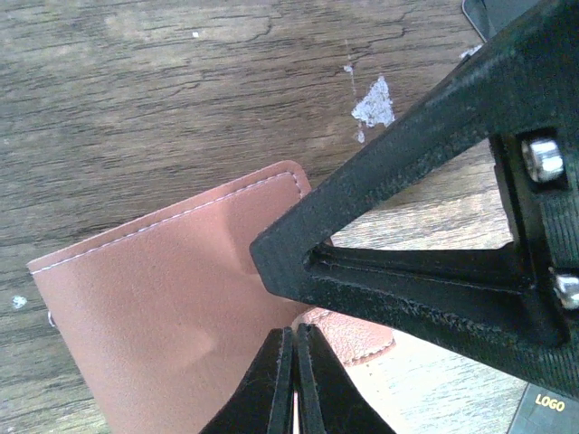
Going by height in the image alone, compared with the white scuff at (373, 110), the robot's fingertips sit lower.
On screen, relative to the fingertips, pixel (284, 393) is lower.
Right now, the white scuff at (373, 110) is 3 in from the gripper tips.
